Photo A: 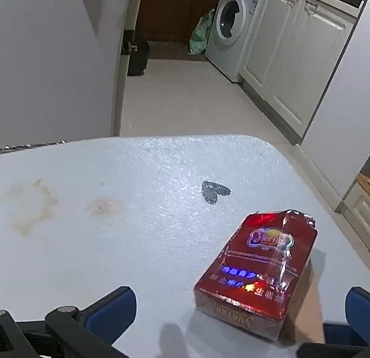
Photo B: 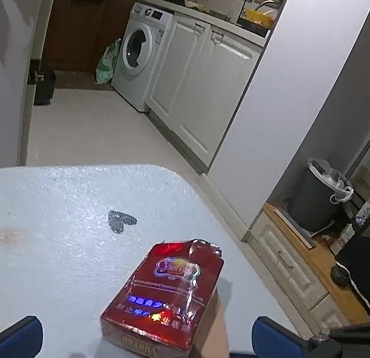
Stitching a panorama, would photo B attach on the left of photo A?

no

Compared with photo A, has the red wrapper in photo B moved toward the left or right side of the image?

left

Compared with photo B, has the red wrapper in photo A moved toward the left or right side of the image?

right

